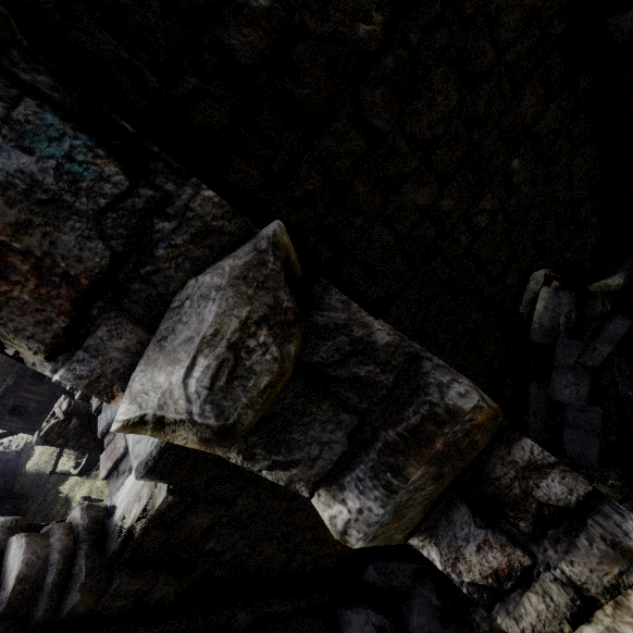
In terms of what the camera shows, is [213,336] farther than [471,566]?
No

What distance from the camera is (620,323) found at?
543cm

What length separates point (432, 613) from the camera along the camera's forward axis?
547 centimetres

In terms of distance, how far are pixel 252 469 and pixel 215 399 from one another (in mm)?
538

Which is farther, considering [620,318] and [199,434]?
[620,318]

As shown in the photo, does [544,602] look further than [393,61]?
No

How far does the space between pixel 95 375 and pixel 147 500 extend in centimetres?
312

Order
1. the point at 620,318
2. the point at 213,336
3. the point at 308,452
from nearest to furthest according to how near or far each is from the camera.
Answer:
the point at 213,336, the point at 308,452, the point at 620,318

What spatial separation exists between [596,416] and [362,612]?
504 centimetres

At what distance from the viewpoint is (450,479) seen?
148cm

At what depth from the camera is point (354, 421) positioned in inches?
53.4

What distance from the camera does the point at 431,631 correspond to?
5392 millimetres

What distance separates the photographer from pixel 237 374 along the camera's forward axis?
914 mm

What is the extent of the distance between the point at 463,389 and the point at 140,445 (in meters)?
3.12

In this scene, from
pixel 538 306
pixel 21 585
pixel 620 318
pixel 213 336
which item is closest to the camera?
pixel 213 336

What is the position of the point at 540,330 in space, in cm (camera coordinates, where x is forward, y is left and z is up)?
(625, -404, -26)

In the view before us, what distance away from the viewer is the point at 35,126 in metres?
0.90

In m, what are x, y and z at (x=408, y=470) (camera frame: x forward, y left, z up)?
(1.29, -0.34, -0.58)

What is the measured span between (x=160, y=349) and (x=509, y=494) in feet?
5.21

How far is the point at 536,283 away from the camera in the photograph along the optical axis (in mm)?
6796

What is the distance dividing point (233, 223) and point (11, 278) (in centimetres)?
62

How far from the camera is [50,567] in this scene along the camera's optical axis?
334cm

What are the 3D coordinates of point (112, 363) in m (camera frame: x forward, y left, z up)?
(1.08, 0.63, -0.15)
